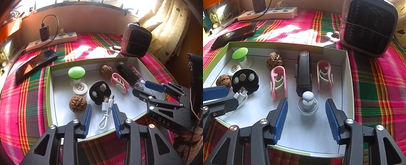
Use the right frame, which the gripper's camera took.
As far as I can tell, the grey knob at (307, 103) is 11.9 cm from the camera.
The camera is separated from the surface at (222, 66) by 17.2 cm.
The range from the camera to the surface at (225, 109) is 9.3 cm.
Of the surface at (303, 102) and the surface at (280, 132), the lower depth value goes to the surface at (280, 132).
From where the picture was taken, the surface at (331, 105) is about 10.2 cm away.
Of the pair the surface at (274, 118) and the surface at (261, 48), the one farther out is the surface at (261, 48).
